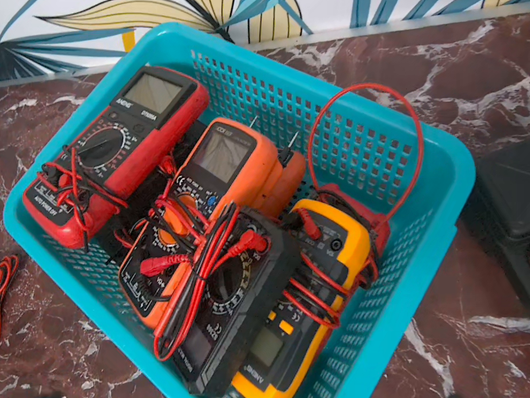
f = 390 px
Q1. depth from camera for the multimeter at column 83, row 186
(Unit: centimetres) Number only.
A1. 32.4

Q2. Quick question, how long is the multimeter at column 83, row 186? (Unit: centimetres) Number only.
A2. 18.4

